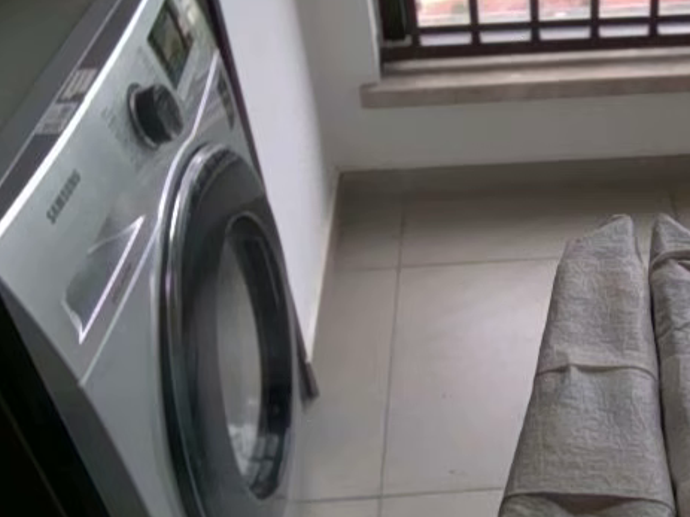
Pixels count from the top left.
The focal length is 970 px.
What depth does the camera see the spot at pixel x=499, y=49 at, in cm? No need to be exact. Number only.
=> 205
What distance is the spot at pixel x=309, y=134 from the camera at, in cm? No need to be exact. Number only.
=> 194
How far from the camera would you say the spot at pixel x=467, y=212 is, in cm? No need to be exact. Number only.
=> 208
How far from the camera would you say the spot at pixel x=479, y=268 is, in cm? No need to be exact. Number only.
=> 193
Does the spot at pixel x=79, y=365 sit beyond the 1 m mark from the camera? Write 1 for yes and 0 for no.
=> 0
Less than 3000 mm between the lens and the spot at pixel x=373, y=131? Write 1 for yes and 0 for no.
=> 1
